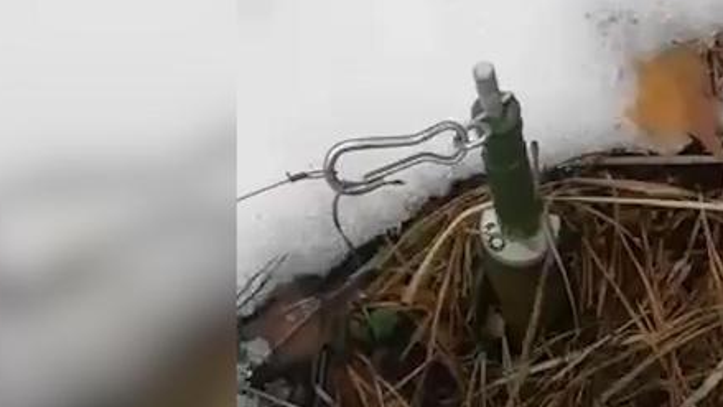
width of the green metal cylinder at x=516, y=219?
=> About 2.6 cm across.
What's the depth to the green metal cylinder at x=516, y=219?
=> Maybe 50.7 cm.
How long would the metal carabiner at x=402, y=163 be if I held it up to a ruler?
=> My estimate is 5.6 cm.
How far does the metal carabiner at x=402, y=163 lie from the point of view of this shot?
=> About 51.1 cm from the camera.
